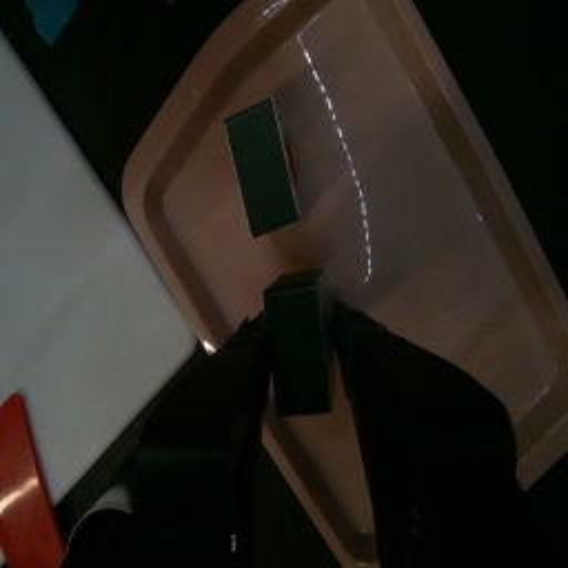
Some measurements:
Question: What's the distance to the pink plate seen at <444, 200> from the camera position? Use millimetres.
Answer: 167 millimetres

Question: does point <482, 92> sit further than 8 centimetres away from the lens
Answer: yes

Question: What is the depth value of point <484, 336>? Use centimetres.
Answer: 17.4 centimetres

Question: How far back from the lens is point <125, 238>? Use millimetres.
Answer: 183 millimetres

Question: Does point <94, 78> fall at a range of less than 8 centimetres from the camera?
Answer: no

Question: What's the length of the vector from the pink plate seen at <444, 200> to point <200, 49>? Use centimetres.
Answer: 12.7 centimetres

